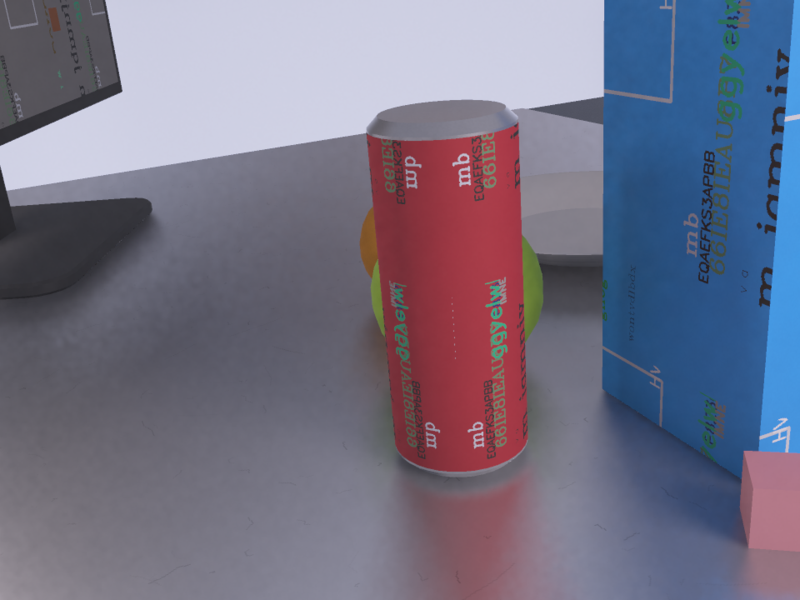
Where along the depth axis is the spot at pixel (153, 491), counting from the camera?
about 339 millimeters
Give an estimate of the distance between the can near (452, 282) and the spot at pixel (609, 117).
about 100 millimeters
Depth reading at the can near (452, 282)?
about 299 millimeters
What distance separates the spot at pixel (631, 460) from the camera?
about 333 millimeters
Between the spot at pixel (555, 569) and the spot at pixel (379, 409), what's closest to the camera?
the spot at pixel (555, 569)
Checking: how far is the spot at pixel (499, 283) from my camera right now?
about 305 millimeters
whether the spot at pixel (609, 117) is farther from the viewer than the spot at pixel (765, 337)
yes
Using depth, how far is the spot at pixel (555, 569) from the spot at pixel (631, 460)?
about 72 millimeters
